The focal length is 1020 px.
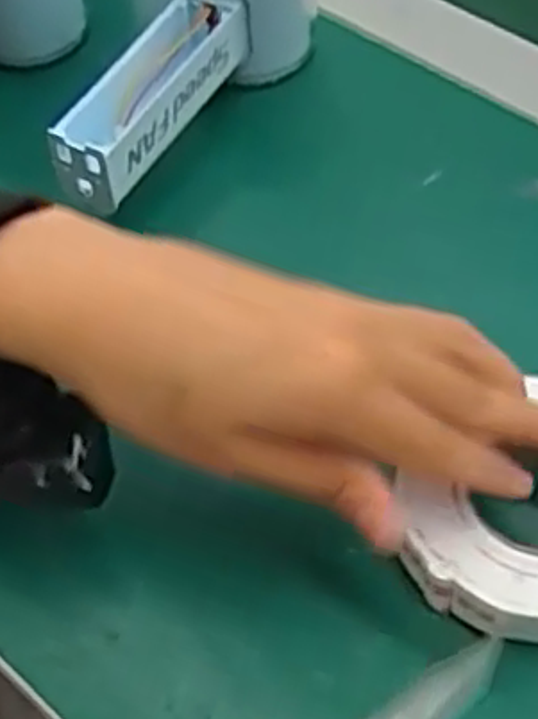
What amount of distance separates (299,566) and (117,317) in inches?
4.09

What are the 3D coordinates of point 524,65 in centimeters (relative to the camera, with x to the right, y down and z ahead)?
(11.1, -12.6, 47.2)

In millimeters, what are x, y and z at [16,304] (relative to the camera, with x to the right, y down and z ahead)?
(-68, -14, 276)

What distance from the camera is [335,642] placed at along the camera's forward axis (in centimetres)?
30.5

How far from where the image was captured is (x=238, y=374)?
25.9 centimetres

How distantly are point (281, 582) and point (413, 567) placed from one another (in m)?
0.042

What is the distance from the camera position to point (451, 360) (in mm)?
287

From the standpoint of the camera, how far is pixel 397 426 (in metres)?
0.277

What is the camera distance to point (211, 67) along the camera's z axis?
418 millimetres

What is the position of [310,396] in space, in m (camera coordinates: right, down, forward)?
(0.010, 0.010, 0.262)

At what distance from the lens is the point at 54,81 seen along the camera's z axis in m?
0.470

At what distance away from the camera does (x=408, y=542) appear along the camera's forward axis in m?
0.300

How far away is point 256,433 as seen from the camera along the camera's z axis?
26.3 centimetres

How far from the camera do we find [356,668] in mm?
300

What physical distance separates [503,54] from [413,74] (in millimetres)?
46
